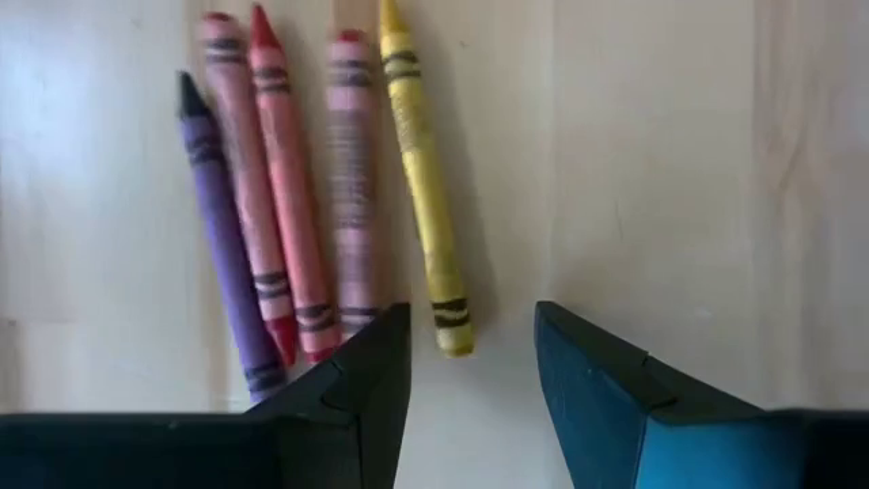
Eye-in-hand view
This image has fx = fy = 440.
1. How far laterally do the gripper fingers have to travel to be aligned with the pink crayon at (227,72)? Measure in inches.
I'd say 2.5 inches to the left.
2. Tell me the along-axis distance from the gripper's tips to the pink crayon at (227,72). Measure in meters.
Estimated 0.024 meters.
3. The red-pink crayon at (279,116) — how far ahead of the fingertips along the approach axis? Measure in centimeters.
The red-pink crayon at (279,116) is 1.8 centimeters ahead.
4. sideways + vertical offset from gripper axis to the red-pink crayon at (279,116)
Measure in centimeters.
It's 5.0 centimeters to the left and 4.9 centimeters up in the gripper's frame.
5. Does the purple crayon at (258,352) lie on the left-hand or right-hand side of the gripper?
I'd say left.
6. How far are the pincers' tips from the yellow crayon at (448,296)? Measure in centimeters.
That's about 1.2 centimeters.
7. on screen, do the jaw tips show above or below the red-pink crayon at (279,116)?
In the picture, the jaw tips are below the red-pink crayon at (279,116).
